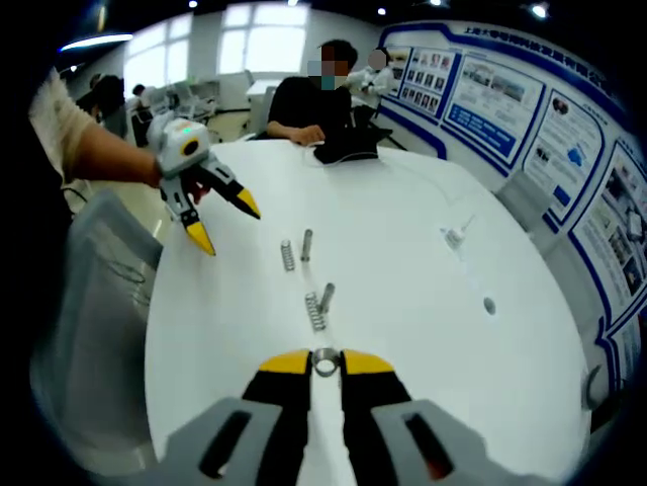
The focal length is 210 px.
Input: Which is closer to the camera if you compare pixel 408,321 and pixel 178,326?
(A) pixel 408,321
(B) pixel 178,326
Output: (B)
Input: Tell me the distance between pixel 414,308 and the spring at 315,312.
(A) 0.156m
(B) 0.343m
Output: (A)
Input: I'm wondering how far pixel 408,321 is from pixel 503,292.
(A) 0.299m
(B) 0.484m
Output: (A)
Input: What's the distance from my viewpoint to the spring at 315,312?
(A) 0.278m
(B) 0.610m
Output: (A)
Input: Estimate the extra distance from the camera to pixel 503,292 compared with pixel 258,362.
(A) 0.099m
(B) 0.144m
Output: (B)
